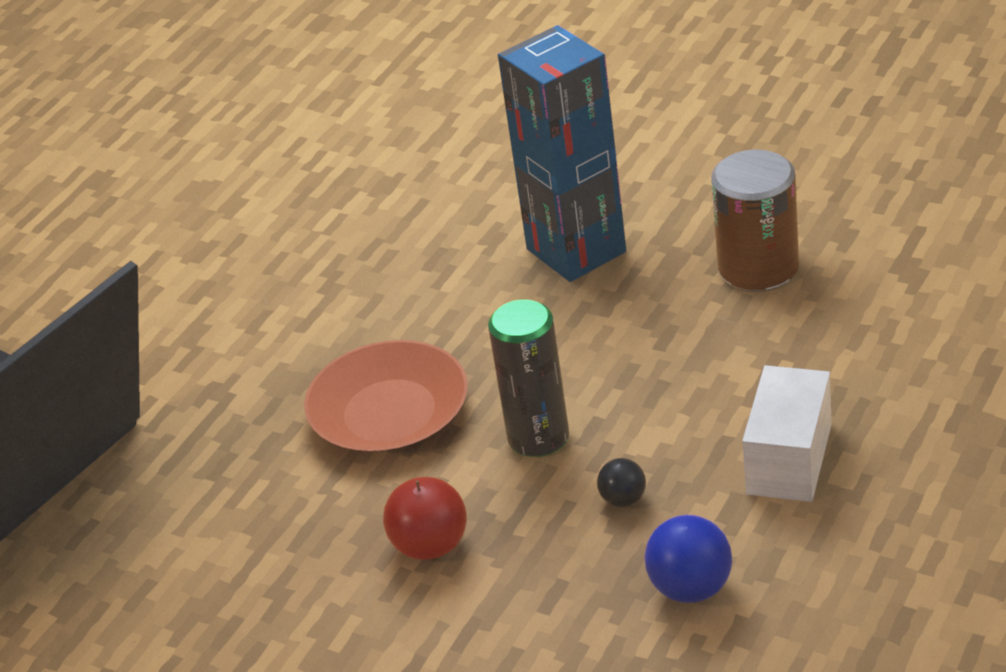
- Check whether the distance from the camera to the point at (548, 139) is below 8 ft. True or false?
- true
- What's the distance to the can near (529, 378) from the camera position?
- 5.4 ft
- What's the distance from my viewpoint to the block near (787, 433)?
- 5.3 ft
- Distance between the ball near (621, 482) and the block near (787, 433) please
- 0.5 ft
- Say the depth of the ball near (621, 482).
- 5.3 ft
